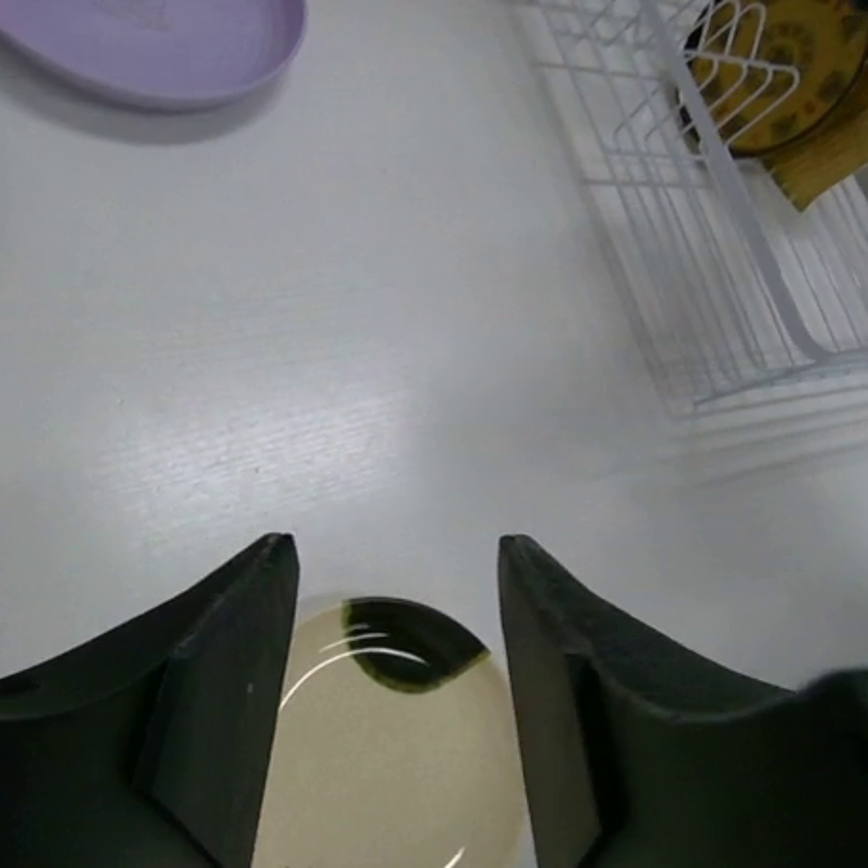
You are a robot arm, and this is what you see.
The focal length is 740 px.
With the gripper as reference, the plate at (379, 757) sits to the left.
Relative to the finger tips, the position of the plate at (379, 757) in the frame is lower.
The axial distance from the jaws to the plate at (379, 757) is 2.9 cm.
